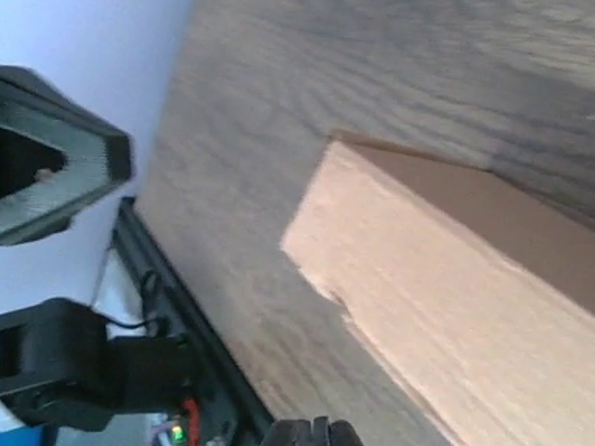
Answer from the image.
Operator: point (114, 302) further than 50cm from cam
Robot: yes
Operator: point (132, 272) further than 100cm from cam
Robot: no
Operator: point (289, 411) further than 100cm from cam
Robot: no
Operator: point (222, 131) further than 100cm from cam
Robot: no
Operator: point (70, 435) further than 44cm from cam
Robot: yes
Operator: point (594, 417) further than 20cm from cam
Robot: no
